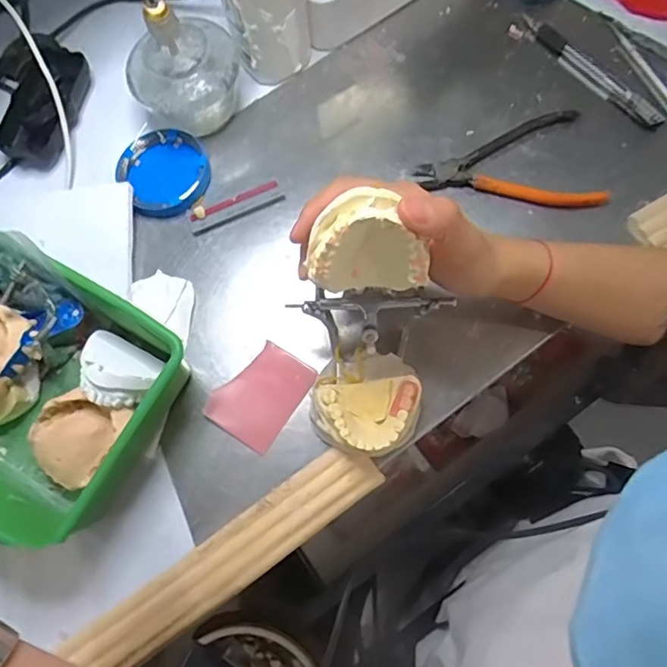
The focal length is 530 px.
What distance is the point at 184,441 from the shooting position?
400 mm

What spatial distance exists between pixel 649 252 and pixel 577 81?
190 millimetres

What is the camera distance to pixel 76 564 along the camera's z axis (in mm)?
387

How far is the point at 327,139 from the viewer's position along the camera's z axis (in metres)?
0.463

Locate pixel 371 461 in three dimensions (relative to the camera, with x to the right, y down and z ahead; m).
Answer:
(0.027, 0.092, 0.383)

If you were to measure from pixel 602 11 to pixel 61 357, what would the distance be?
557mm

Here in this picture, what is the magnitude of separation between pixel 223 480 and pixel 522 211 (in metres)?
0.317

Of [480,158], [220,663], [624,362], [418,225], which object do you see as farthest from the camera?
[480,158]

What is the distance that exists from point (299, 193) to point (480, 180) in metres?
0.150

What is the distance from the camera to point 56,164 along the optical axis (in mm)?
472

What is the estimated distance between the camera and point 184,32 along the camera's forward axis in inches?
16.33

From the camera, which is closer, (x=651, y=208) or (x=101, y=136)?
(x=651, y=208)

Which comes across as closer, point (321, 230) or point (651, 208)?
point (321, 230)

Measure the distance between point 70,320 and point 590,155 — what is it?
1.435ft

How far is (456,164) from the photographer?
0.444 metres

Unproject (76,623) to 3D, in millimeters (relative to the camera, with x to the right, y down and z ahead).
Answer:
(-176, 199, 366)

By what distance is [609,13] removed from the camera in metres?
0.485

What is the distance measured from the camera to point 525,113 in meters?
0.462

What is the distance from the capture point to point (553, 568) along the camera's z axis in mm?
322

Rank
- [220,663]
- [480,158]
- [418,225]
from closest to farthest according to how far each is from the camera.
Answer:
[418,225] < [220,663] < [480,158]

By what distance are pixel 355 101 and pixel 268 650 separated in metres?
0.907

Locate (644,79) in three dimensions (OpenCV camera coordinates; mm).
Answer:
(267, -217, 459)

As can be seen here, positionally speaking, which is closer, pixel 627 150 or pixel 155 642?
pixel 155 642
